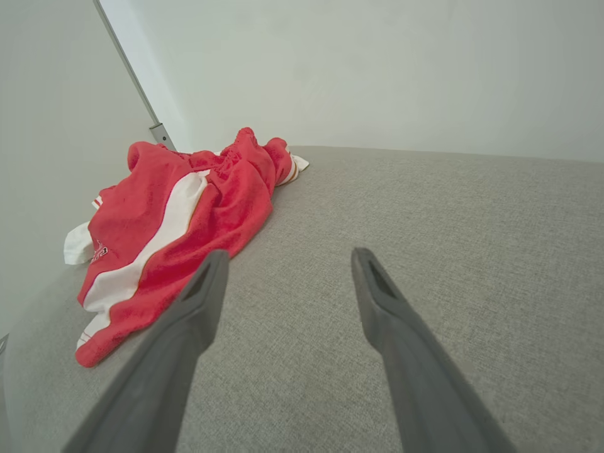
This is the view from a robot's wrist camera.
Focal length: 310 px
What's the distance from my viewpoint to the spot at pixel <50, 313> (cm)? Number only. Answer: 32.5
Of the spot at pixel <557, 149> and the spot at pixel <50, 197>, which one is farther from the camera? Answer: spot at pixel <50, 197>
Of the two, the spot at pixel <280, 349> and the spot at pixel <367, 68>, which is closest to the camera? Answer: spot at pixel <280, 349>
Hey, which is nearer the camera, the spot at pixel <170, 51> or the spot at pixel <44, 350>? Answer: spot at pixel <44, 350>
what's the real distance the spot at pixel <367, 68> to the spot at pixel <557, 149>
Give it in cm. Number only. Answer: 31.5
